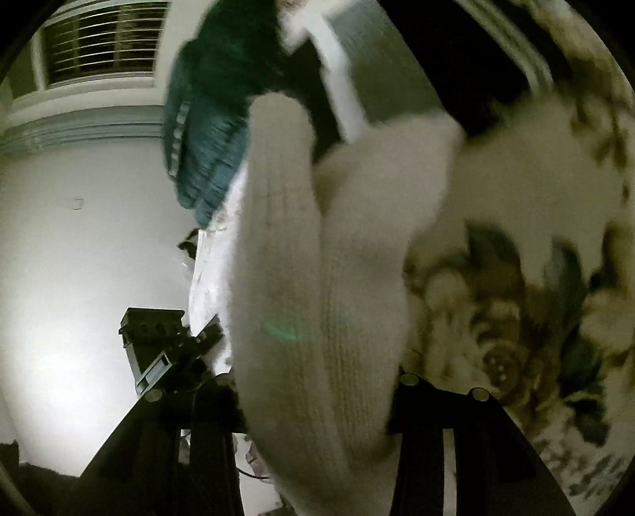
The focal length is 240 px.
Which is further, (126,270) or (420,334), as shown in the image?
(126,270)

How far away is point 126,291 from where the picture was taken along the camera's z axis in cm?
143.6

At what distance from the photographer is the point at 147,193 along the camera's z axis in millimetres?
1533

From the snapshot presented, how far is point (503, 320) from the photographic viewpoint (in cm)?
14.9

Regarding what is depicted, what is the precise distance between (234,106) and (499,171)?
43.0 cm

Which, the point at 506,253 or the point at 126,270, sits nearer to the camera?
the point at 506,253

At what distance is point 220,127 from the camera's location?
1.263 feet

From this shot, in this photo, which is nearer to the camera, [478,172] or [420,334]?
[478,172]

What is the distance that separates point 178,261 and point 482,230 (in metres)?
1.980

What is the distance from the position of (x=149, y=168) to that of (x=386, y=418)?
84.95 inches

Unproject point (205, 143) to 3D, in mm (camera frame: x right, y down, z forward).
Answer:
(-239, -268, 446)

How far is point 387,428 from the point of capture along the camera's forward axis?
0.069 metres

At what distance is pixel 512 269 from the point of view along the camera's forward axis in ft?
0.470

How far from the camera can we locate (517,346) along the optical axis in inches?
5.35

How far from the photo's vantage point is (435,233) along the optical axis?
201mm

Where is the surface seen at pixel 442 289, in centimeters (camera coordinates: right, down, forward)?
(11.5, 2.1, 19.9)

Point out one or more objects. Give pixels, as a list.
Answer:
- plain white wall (79,237)
- dark teal quilted fabric (206,131)
